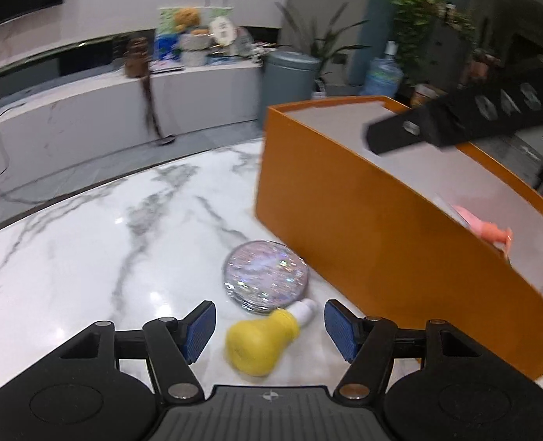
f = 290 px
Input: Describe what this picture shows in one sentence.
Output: A dark gripper is positioned over a white marble-patterned surface holding a small yellow bulb-shaped object, a round glittery disc and an open orange-brown box, with more items blurred in the background.
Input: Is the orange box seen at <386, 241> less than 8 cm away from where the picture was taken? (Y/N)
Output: N.
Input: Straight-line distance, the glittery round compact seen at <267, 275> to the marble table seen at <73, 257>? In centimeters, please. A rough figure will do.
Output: 18
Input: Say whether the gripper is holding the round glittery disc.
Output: No, the disc is resting on the surface beyond the gripper's fingers.
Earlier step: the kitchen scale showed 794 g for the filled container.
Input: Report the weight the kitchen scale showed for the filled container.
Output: 794 g
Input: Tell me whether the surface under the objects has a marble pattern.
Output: Yes, it does.
